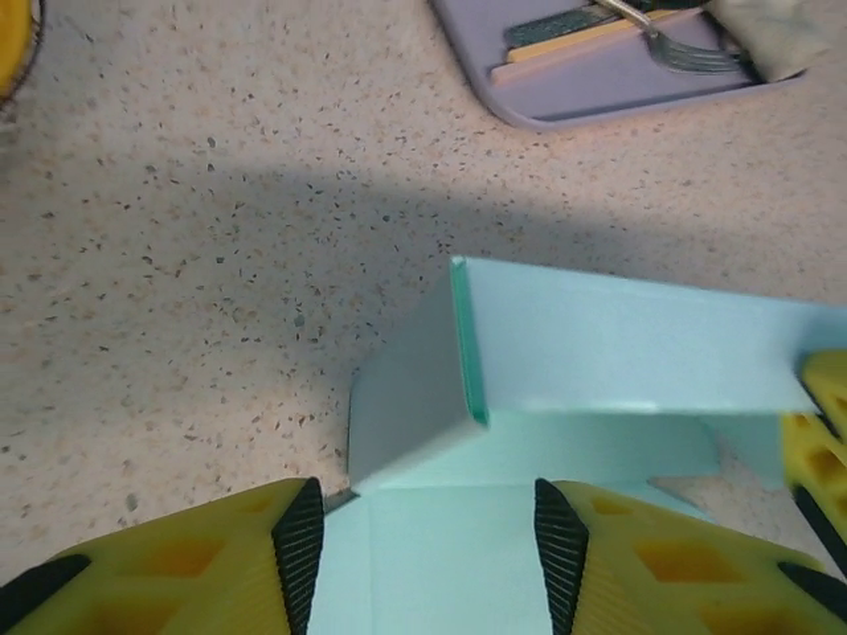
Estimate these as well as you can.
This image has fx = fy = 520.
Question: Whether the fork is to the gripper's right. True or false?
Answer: true

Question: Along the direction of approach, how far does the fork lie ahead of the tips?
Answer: 31.6cm

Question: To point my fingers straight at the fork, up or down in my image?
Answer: up

